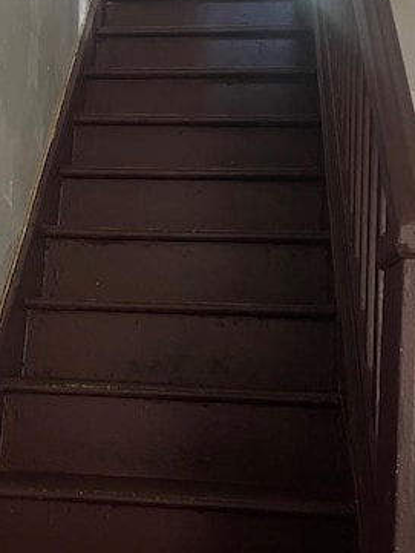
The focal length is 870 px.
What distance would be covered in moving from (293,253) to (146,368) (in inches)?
19.2

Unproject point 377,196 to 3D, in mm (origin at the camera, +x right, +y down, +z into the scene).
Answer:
(269, -125, 1432)

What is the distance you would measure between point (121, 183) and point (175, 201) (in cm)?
17

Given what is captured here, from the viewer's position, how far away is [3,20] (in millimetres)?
1898

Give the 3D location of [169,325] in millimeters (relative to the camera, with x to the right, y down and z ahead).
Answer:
(-92, 118, 2058)

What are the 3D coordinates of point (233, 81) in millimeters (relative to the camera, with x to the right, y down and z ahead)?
(77, -612, 2815)

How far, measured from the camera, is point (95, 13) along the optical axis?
316 centimetres

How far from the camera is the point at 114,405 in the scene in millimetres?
1863

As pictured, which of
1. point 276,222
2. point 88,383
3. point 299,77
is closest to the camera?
point 88,383

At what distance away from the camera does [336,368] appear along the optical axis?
1.99m

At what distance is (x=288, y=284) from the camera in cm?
220

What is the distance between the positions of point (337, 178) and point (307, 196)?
215mm

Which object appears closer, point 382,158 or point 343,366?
point 382,158

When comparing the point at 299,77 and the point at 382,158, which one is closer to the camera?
the point at 382,158

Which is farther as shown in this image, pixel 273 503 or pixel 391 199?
pixel 273 503

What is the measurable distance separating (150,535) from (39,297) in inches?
27.8

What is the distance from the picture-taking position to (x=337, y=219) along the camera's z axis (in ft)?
6.88

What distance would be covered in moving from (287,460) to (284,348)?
0.30 meters

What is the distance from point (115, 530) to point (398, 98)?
93 cm

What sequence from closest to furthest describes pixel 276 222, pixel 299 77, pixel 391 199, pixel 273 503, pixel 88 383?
pixel 391 199 → pixel 273 503 → pixel 88 383 → pixel 276 222 → pixel 299 77

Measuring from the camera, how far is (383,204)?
1.30m

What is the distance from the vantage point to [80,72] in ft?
9.32

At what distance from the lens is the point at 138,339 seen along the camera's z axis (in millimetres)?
2049
